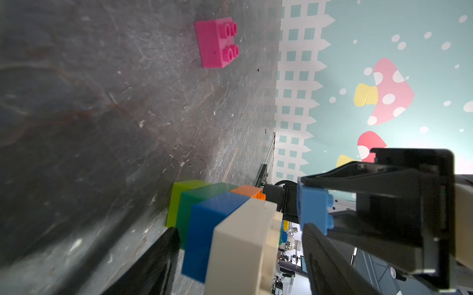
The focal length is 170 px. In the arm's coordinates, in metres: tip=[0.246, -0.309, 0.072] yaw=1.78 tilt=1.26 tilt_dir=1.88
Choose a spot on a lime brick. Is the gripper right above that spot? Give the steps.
Lime brick: pixel (176, 202)
Where the gripper would land: (181, 219)
Gap right in the picture ≈ 0.013 m (measured parallel to the ground, though from here the point appears left of the landing spot)
Gap up in the picture ≈ -0.001 m
Picture right, in the arm's axes = (cos(yaw), sin(yaw)) = (cos(1.78), sin(1.78)) = (-0.208, 0.978)
Picture up, in the arm's axes = (-sin(yaw), cos(yaw)) = (-0.978, -0.208)
Move = gap right × picture right + gap up × picture up = 0.013 × (-0.208, 0.978) + (-0.001) × (-0.978, -0.208) = (-0.002, 0.013) m
Goal = tip + move = (0.246, -0.309) + (-0.002, 0.013) = (0.244, -0.296) m
Distance to move = √((-0.002)² + 0.013²) = 0.013 m
Lined up (within 0.02 m)? 0.013 < 0.02, so yes
